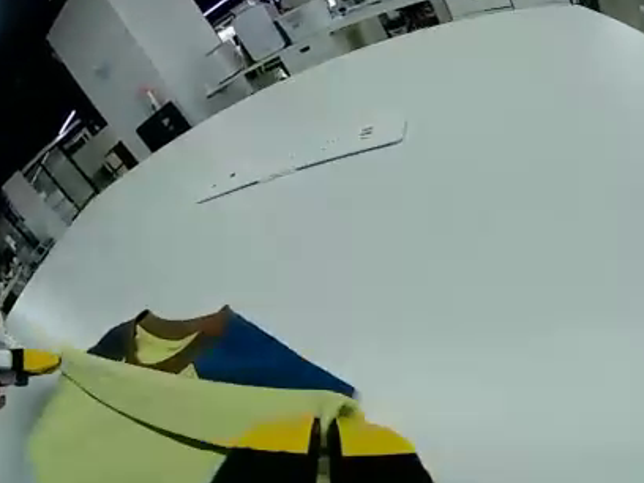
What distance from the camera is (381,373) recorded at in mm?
149

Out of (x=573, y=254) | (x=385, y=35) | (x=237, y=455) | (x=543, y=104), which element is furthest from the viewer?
(x=385, y=35)

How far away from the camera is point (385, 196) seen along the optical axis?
0.250m

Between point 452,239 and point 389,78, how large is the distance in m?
0.388

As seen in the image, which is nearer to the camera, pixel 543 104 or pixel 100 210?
pixel 543 104

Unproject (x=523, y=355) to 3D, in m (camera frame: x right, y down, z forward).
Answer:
(0.088, 0.048, 0.120)

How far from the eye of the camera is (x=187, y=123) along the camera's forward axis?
2.472 metres

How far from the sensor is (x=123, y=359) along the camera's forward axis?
9.75 inches

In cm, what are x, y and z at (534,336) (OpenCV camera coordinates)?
(9.5, 4.1, 12.3)

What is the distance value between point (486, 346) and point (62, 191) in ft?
21.583

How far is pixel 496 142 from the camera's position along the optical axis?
9.25 inches

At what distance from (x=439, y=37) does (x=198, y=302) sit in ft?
2.193

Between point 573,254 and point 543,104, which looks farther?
point 543,104

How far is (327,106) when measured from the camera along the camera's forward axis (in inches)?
19.29

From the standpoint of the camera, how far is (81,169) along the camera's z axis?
186.67 inches

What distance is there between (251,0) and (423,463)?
2.550 meters

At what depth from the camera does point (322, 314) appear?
19.3 centimetres

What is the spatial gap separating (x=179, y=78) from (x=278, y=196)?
2673 millimetres

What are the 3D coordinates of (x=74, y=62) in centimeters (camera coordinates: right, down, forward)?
(-232.0, -175.3, 216.7)

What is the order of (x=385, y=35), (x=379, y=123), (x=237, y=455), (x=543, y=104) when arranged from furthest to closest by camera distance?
(x=385, y=35) → (x=379, y=123) → (x=543, y=104) → (x=237, y=455)

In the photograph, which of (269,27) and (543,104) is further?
(269,27)

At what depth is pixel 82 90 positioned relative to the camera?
95.14 inches

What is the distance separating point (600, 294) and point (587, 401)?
5.4 centimetres
